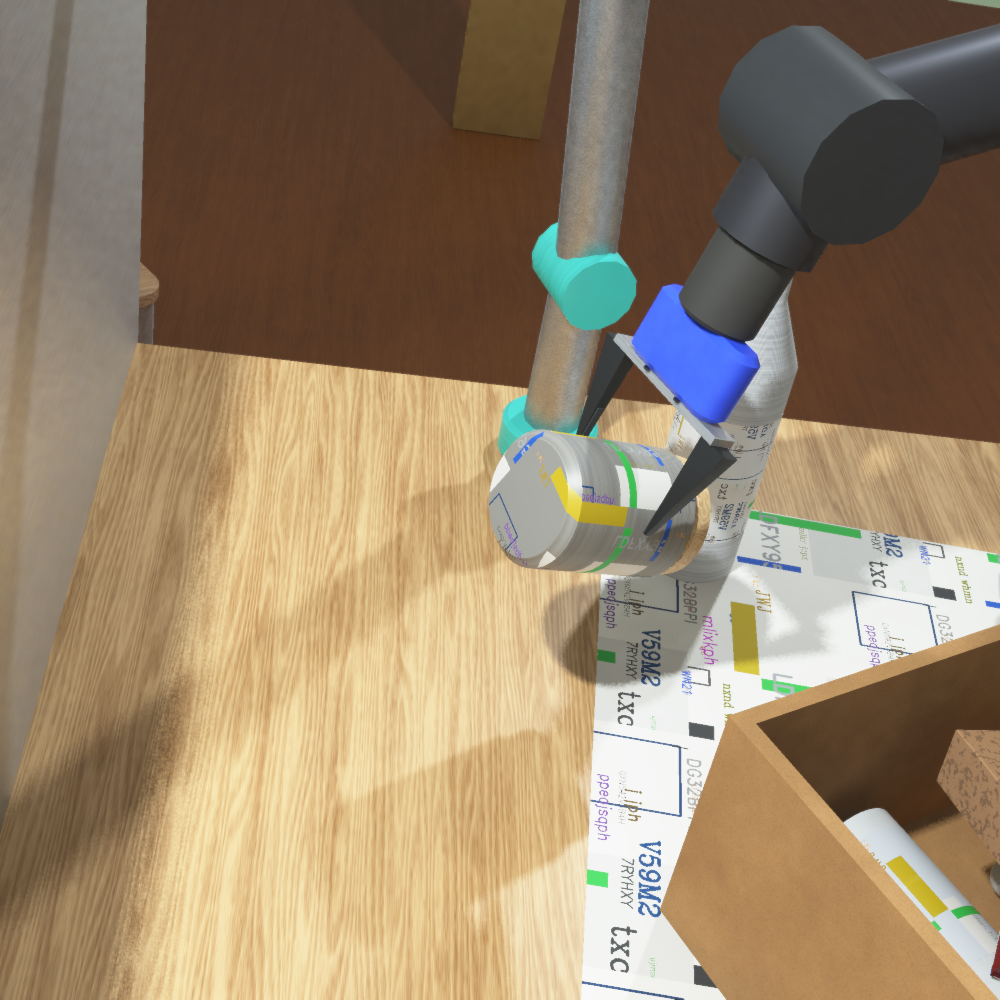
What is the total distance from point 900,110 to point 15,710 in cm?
60.8

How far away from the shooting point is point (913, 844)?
3.112 feet

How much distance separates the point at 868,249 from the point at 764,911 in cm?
309.6

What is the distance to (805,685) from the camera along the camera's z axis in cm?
114.2

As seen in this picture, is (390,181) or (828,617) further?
(390,181)

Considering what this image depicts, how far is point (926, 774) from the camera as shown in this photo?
101.2 cm

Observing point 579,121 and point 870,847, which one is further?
point 579,121

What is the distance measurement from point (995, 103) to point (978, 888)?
1.612 feet

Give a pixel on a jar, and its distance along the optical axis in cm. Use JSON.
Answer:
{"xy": [592, 506], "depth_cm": 93.7}

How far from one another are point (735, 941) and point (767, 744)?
5.16 inches

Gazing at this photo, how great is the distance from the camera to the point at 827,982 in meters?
0.83

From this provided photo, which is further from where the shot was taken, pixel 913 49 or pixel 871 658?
pixel 871 658

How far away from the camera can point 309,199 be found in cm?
349.9

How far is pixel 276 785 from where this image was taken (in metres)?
0.99

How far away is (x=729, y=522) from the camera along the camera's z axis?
1.18 metres

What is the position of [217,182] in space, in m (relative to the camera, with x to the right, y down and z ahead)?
(-0.629, -0.707, 3.491)

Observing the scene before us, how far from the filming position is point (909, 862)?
0.93m

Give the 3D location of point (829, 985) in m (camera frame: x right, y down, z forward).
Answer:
(0.174, 0.256, 0.826)
